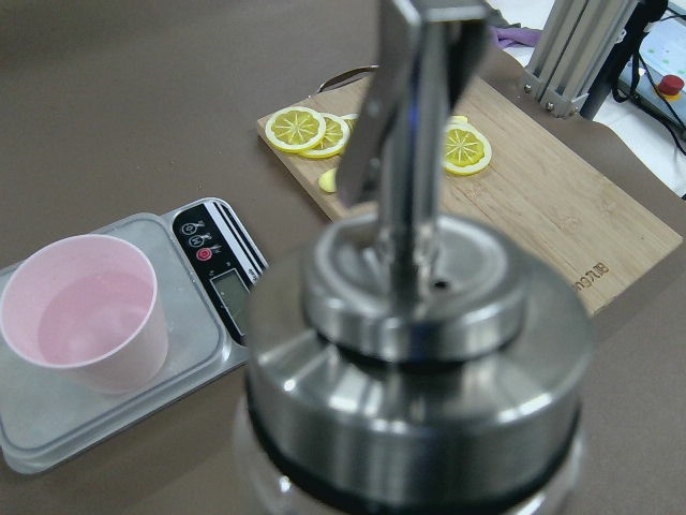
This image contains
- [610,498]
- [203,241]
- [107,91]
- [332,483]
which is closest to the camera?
[332,483]

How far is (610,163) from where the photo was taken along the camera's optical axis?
49.0cm

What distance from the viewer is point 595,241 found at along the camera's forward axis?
42.3 centimetres

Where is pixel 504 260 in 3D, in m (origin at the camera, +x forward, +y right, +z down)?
(0.150, 0.048, 0.001)

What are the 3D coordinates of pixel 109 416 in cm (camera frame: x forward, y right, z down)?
(30.5, -14.5, 9.9)

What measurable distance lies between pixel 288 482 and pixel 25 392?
0.232 m

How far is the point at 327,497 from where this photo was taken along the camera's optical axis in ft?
0.455

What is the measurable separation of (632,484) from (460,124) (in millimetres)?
327

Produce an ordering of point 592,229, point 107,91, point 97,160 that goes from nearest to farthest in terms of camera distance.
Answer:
1. point 592,229
2. point 97,160
3. point 107,91

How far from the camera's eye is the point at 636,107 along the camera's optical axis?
701mm

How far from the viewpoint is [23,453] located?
0.292 metres

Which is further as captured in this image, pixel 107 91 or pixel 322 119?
pixel 107 91

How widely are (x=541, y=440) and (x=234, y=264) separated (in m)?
0.290

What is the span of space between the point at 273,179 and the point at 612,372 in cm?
32.5

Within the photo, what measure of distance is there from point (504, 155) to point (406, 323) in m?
0.385

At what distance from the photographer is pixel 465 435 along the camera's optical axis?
0.417 ft

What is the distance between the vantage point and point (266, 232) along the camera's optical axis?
430 millimetres

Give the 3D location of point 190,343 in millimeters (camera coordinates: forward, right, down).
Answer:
(333, -103, 59)

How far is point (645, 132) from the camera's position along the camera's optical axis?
67.5 cm

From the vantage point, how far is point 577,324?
0.508 feet

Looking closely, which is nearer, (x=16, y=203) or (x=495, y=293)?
(x=495, y=293)

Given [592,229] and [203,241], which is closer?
[203,241]

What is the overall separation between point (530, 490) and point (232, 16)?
0.608 meters
